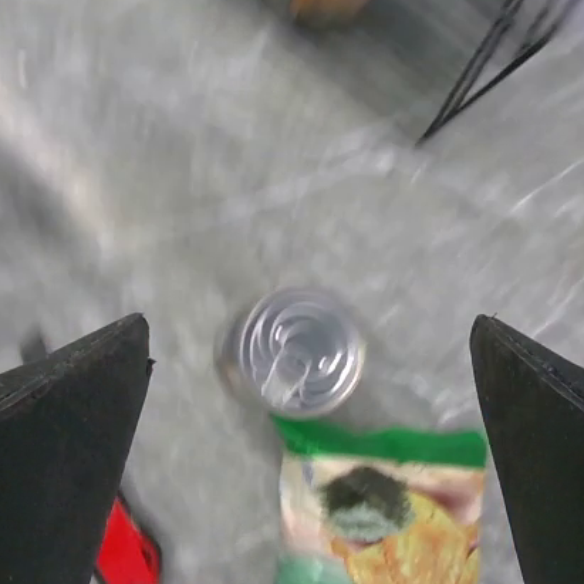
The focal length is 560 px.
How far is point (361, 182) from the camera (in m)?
0.463
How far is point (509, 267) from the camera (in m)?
0.494
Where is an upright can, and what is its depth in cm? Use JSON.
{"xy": [289, 350], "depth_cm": 31.2}
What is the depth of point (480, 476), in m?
0.393
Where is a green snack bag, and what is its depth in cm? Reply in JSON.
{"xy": [382, 519], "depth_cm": 33.0}
